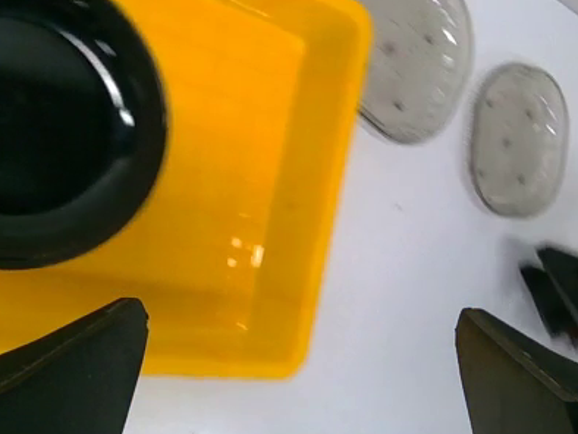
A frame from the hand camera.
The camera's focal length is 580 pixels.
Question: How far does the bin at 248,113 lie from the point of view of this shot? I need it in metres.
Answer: Roughly 0.403 m

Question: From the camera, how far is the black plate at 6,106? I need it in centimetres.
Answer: Roughly 28.9 cm

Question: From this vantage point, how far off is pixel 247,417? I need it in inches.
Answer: Roughly 16.8 in

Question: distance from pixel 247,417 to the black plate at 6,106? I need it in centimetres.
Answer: Roughly 26.7 cm

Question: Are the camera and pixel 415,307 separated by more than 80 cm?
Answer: Nope

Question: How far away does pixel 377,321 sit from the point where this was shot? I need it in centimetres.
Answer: Roughly 48.8 cm

